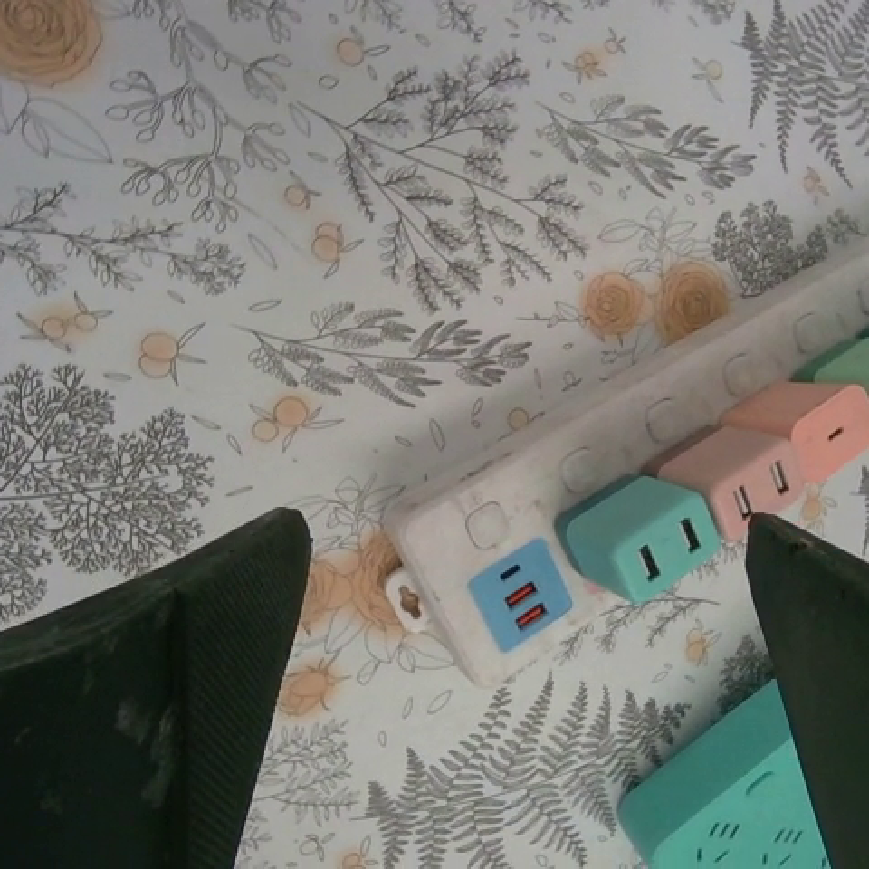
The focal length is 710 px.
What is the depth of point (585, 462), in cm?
27.3
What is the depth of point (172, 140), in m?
0.23
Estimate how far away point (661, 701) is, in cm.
34.1
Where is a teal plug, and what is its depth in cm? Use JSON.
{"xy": [643, 533], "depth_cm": 23.2}
